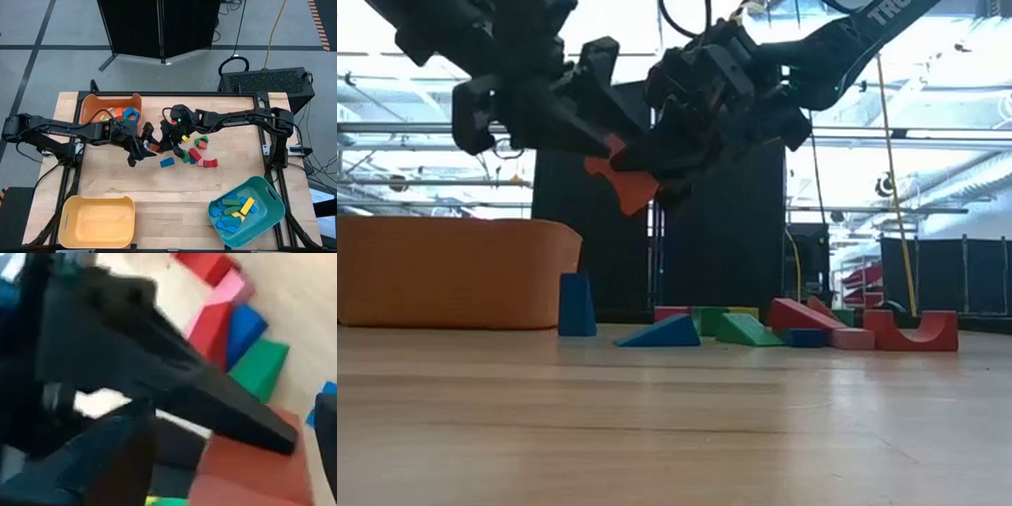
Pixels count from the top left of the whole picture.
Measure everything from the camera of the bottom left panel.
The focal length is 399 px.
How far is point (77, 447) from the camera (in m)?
0.073
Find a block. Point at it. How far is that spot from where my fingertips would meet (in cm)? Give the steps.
Where the fingertips would meet: at (241, 413), depth ≈ 11.0 cm
Block: at (251, 500), depth ≈ 9.4 cm
Forward = object depth - fingertip depth = 9.4 - 11.0 = -1.6 cm
Right of the fingertips ≈ 0.1 cm
Down from the fingertips ≈ 1.8 cm
Distance = sqrt(forward^2 + right^2 + down^2) = sqrt((-1.6)^2 + 0.1^2 + 1.8^2) = 2.4 cm
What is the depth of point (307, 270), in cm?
30.6
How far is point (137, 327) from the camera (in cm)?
13.2
